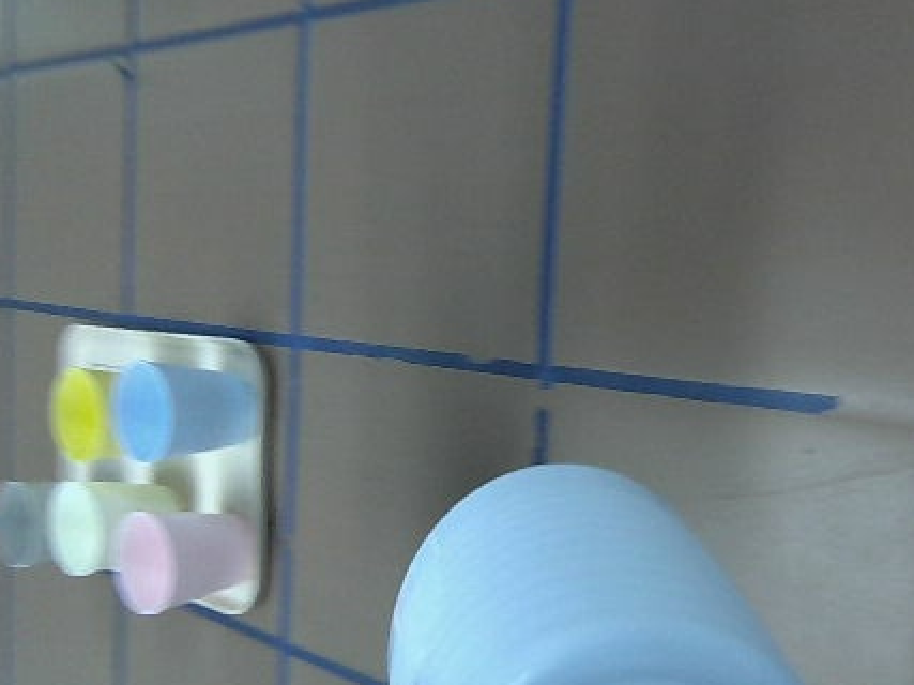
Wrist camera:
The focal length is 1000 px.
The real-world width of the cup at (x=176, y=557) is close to 2.5 inches.
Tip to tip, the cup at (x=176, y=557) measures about 3.9 inches.
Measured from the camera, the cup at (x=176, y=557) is 28.2 inches away.
